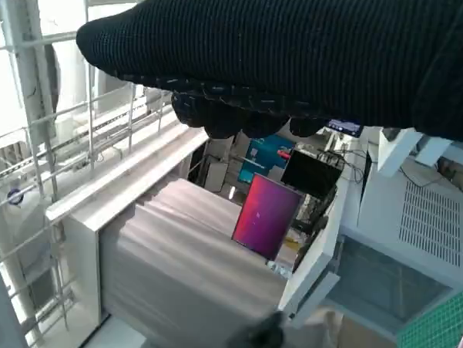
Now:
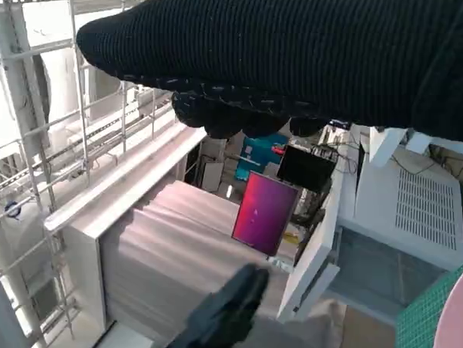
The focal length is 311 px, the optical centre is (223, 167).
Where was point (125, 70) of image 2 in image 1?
on the gripper
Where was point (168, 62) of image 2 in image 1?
on the gripper
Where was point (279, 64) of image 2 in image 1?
on the gripper
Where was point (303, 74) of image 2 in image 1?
on the gripper
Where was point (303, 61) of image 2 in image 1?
on the gripper
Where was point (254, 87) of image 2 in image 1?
on the gripper
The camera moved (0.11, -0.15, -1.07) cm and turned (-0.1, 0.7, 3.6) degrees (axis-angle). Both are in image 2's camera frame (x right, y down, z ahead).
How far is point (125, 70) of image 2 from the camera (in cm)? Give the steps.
Same point in image 1: it moves with the camera, so can't triangulate
Depth by eye ≈ 8.2 cm
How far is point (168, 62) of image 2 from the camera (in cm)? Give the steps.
Same point in image 1: it moves with the camera, so can't triangulate
Depth by eye ≈ 7.5 cm
